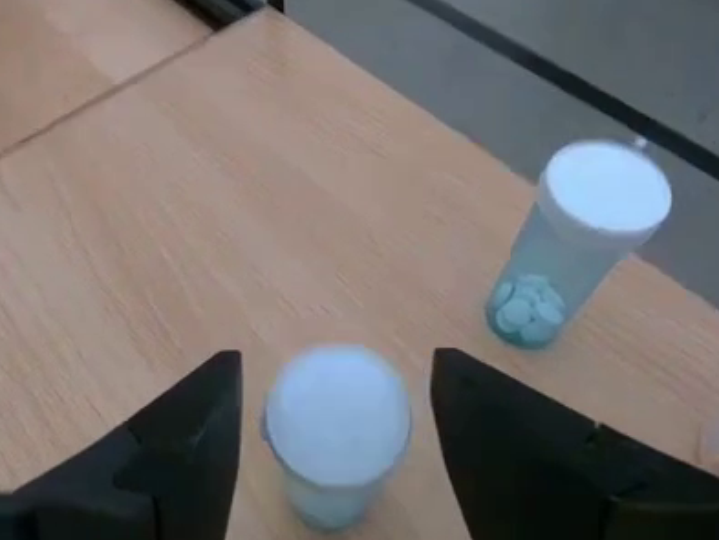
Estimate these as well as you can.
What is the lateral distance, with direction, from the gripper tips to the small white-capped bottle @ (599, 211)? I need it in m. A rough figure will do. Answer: Right: 0.06 meters.
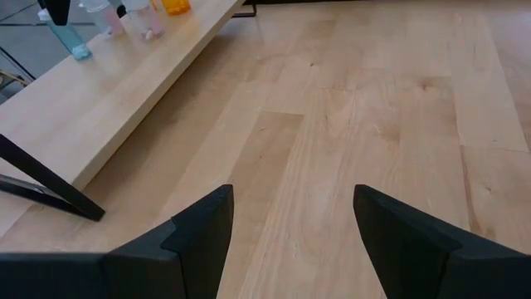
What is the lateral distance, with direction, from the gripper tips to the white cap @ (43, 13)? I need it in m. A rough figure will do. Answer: Left: 0.26 meters.
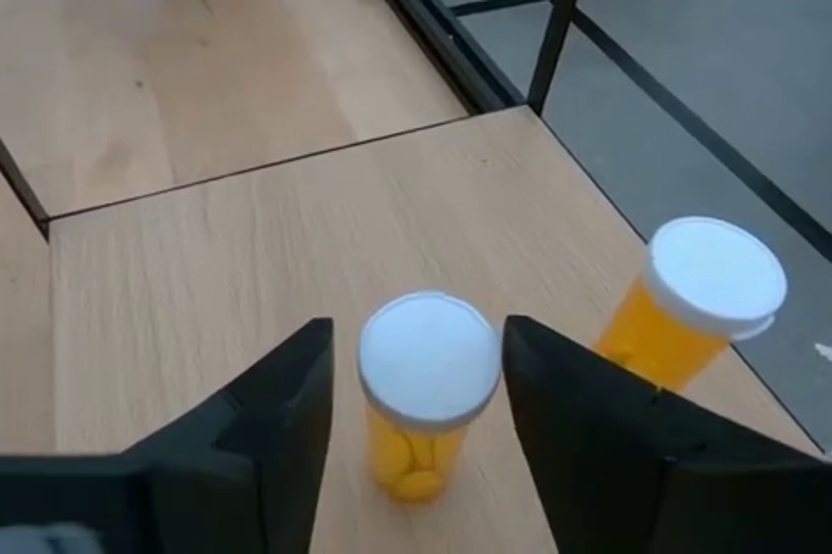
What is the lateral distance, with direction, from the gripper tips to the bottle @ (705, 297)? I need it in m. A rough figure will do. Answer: Right: 0.06 meters.
